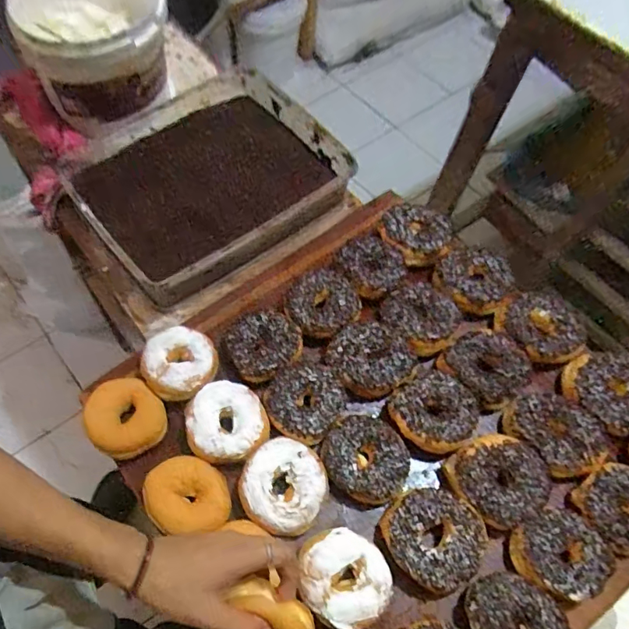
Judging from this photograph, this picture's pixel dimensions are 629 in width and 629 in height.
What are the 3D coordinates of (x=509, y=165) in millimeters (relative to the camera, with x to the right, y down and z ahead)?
(521, -392, 1595)

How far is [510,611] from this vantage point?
1.672ft

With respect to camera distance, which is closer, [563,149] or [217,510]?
[217,510]

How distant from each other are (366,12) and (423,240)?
6.817ft

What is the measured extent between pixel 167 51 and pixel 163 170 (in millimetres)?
332

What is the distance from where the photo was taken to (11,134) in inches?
35.82

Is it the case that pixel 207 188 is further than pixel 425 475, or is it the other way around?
pixel 207 188

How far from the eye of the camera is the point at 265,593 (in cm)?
39.9

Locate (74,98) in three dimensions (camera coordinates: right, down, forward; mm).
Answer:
(-388, -338, 819)

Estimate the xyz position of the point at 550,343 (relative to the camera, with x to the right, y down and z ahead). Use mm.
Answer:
(291, 45, 697)

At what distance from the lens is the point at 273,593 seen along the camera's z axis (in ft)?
1.328

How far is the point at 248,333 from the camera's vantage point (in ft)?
2.139

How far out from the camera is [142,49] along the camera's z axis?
2.565 feet

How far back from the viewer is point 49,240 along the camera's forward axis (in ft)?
4.004

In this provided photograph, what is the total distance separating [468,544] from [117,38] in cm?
79.8

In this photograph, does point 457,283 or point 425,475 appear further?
point 457,283

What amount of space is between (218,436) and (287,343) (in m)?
0.151

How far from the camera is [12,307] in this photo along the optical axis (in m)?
1.654

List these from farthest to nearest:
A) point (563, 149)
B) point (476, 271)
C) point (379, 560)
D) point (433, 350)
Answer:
point (563, 149) > point (476, 271) > point (433, 350) > point (379, 560)

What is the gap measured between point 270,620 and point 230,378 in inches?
11.86

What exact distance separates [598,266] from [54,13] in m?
1.439

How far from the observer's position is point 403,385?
25.16 inches

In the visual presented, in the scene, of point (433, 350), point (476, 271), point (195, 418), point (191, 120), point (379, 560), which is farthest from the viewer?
point (191, 120)
